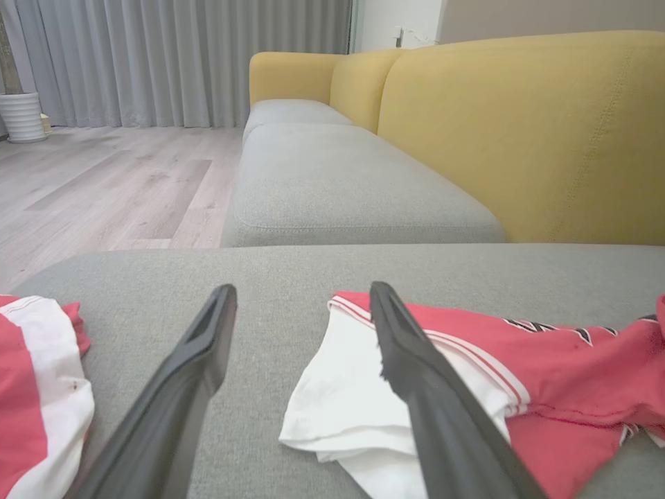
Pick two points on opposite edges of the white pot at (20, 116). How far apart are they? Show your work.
Physical size ≈ 29.3 cm
Endpoints: (3, 120), (41, 112)
Apparent size = √((41 − 3)² + (120 − 112)²) = 39 px
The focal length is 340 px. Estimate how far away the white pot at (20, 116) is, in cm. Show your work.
Distance from the camera = focal length × physical size ÷ apparent size = 340 × 29.3 ÷ 39 = 255.4 cm
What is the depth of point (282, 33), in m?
3.21
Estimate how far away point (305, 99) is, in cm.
264.7
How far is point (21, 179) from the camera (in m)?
1.86
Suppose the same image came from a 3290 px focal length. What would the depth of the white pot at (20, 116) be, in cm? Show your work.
Distance from the camera = focal length × physical size ÷ apparent size = 3290 × 29.3 ÷ 39 = 2471.7 cm
